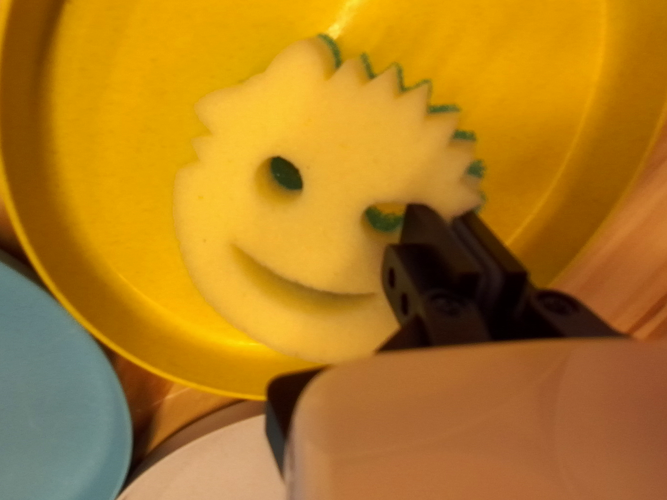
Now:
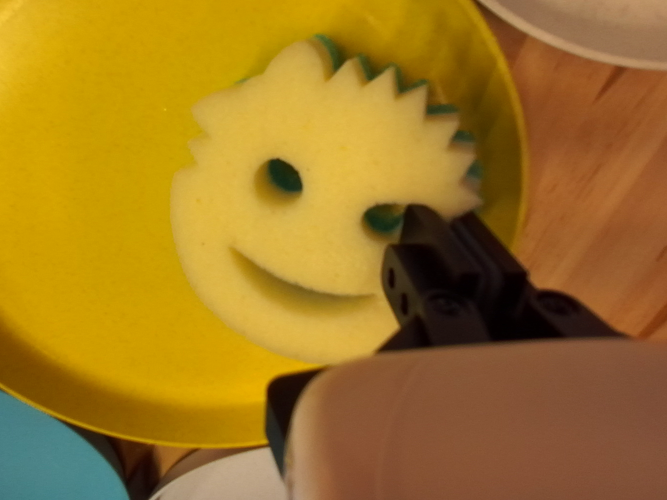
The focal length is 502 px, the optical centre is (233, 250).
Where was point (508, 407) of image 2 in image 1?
on the gripper
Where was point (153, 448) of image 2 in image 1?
[161, 410]
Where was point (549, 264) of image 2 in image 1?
[596, 246]
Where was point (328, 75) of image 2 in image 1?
moved
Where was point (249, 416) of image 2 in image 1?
hidden
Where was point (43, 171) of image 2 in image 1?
[203, 26]
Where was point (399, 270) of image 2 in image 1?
on the gripper
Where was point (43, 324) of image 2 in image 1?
[112, 224]
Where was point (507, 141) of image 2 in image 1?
[644, 103]
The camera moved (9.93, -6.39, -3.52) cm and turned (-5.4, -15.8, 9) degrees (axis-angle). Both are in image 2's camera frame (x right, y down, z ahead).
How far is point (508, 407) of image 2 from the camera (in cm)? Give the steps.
In image 1: it moves with the camera, so can't triangulate
Estimated depth ≈ 6.9 cm
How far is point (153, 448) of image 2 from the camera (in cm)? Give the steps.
In image 1: (161, 410)
Lens distortion: small
Without the rotation = (161, 410) rotated by (5.4, 15.8, -9) degrees = (322, 358)
Parallax in x = 322 - 153 = 169 px
Pixels from centre = 322 - 233 = 89 px
Depth = (focal length × move right - pixels from centre × move ahead) / parallax = (502 × 9.93 - 89 × (-3.52)) / 169 = (4984.86 - (-313.28)) / 169 = 5298.14 / 169 = 31.3 cm
